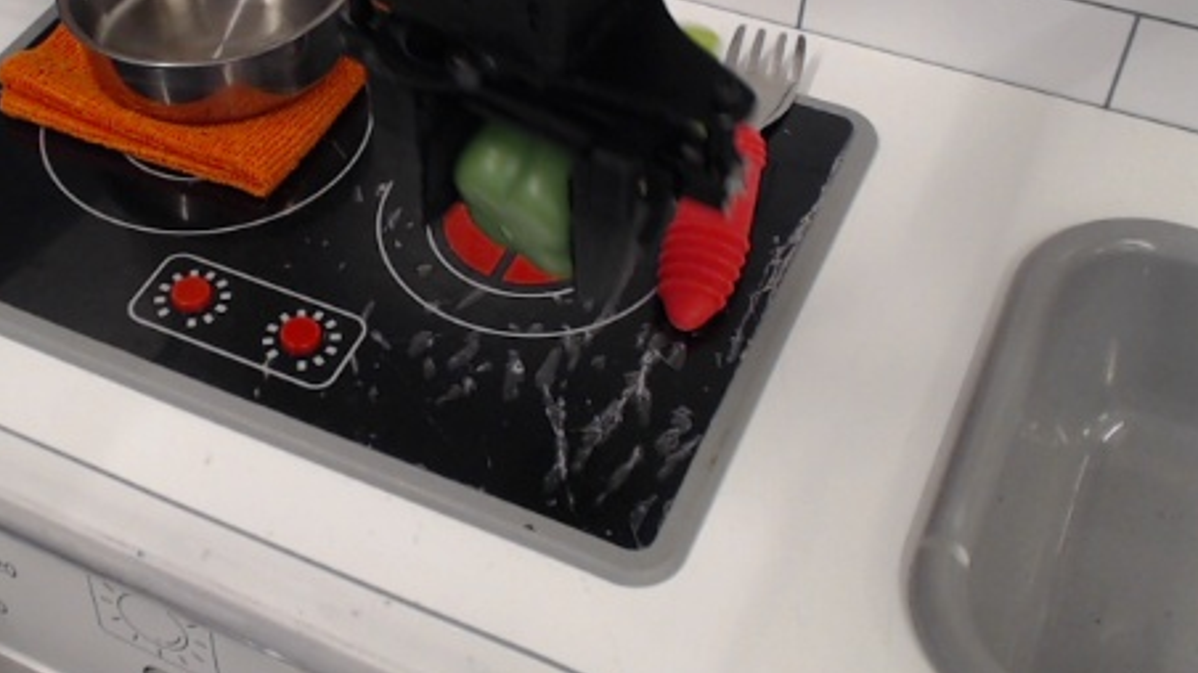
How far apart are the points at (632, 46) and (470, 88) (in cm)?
4.1
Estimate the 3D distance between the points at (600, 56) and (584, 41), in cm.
0.5
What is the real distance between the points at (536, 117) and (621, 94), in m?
0.03
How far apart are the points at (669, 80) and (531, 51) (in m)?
0.03
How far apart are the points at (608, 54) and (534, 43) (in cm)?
1.7
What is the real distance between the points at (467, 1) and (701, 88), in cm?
5.0
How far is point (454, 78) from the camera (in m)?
0.36
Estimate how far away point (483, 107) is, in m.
0.36
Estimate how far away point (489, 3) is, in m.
0.32
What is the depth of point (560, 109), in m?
0.34
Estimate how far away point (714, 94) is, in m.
0.32
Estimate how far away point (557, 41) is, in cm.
31.9
